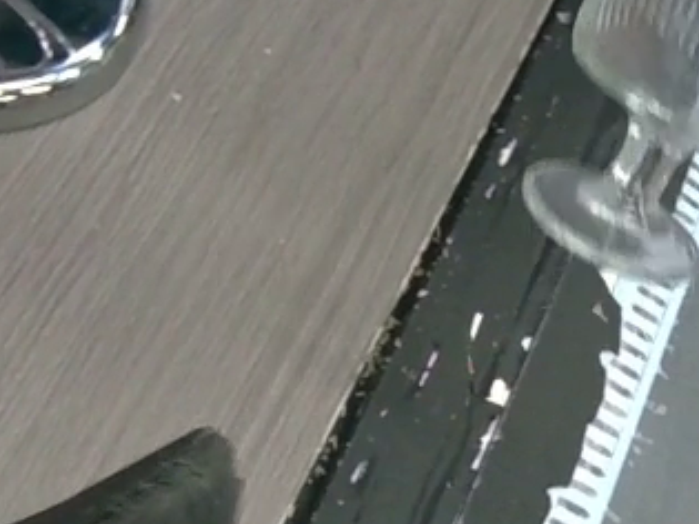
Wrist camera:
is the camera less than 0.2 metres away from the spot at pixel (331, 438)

no

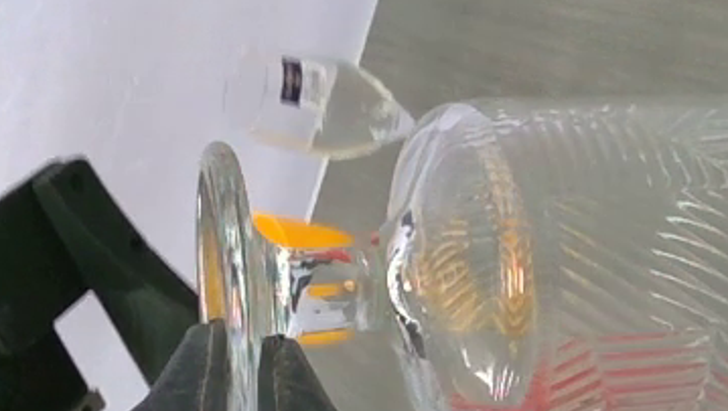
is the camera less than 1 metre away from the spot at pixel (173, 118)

yes

